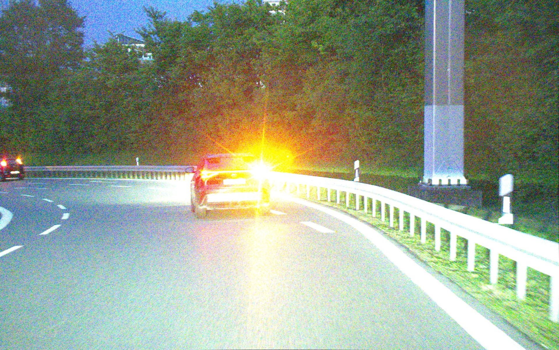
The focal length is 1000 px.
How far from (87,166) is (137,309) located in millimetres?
53801

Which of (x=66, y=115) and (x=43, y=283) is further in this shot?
(x=66, y=115)

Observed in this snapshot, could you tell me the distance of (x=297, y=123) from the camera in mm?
48235

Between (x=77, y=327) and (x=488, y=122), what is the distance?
18.0 meters

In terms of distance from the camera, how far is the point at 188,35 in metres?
60.1

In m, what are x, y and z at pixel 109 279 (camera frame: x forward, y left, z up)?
(12.73, 2.14, -1.37)

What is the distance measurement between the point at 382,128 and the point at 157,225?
1659cm

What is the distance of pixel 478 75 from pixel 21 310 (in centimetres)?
1688

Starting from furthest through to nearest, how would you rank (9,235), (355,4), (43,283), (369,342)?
(355,4) → (9,235) → (43,283) → (369,342)

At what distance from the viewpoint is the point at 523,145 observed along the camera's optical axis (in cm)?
2395

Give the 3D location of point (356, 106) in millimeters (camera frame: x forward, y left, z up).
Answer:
(39400, -3127, 2562)

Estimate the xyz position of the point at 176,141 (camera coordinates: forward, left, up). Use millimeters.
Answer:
(61543, 6217, 1820)

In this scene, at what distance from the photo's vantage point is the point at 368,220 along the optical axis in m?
22.3

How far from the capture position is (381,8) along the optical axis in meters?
35.4

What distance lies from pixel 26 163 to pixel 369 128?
32.4m

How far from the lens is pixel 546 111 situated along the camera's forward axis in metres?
23.9

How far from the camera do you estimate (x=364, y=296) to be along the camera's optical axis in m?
10.9

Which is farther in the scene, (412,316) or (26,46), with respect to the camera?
(26,46)

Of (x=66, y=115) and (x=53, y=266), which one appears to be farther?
(x=66, y=115)

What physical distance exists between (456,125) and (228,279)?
13064 mm

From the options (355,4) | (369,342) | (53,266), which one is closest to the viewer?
(369,342)

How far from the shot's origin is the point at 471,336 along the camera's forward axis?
8509mm

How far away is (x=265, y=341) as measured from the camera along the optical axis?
27.6ft
